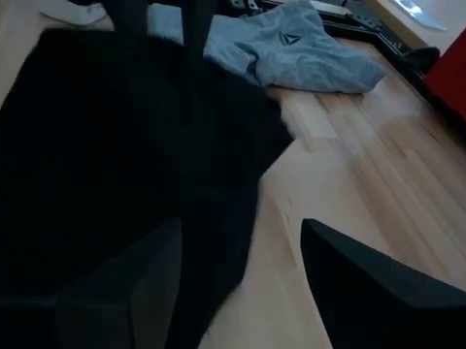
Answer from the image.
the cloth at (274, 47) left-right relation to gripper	right
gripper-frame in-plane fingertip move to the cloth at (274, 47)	78 millimeters to the right and 71 millimeters up
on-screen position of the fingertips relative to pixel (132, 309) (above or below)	above
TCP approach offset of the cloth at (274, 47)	395 millimeters
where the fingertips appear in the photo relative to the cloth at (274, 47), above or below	below
